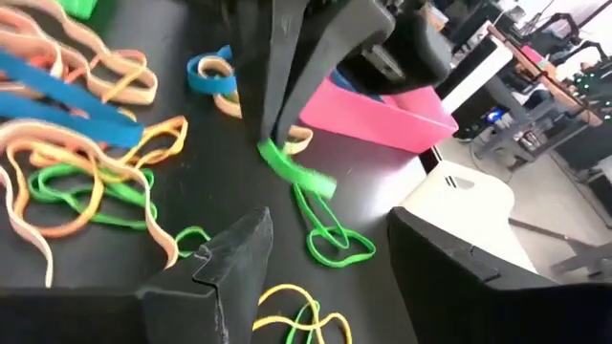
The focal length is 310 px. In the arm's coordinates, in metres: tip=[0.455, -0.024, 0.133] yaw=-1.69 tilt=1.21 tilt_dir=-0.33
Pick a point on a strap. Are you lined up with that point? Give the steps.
Strap: pixel (321, 230)
Spot straight below the gripper: (213, 336)
Error right in the image ≈ 0.079 m
Error up in the image ≈ 0.101 m
Image right, in the arm's axes = (cos(yaw), sin(yaw)) = (cos(-1.69), sin(-1.69)) = (-0.119, -0.993)
Image up, in the arm's axes = (-sin(yaw), cos(yaw)) = (0.993, -0.119)
Move = error right × image right + error up × image up = 0.079 × (-0.119, -0.993) + 0.101 × (0.993, -0.119) = (0.091, -0.090) m
Goal = tip + move = (0.455, -0.024) + (0.091, -0.090) = (0.546, -0.114) m
Distance to move = √(0.091² + (-0.090)²) = 0.128 m
Lined up (within 0.02 m)? 0.128 ≥ 0.02, so no
